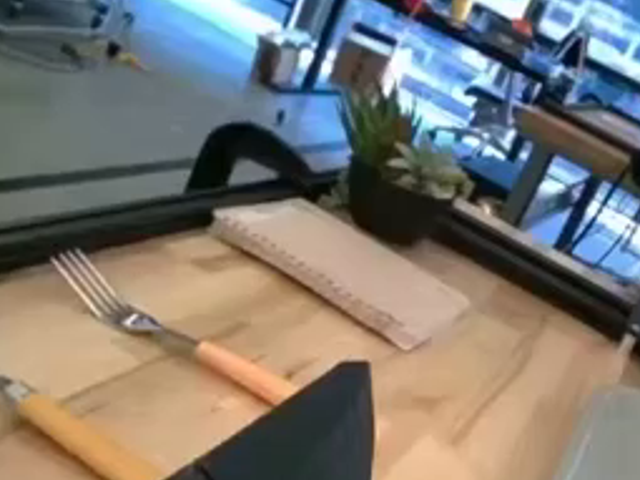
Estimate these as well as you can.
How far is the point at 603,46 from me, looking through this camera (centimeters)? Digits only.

469.4

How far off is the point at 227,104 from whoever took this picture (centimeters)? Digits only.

471.9

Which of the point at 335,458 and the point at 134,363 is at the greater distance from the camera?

point at 134,363

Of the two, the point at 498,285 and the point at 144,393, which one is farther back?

point at 498,285

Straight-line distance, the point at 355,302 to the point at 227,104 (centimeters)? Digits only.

424.7

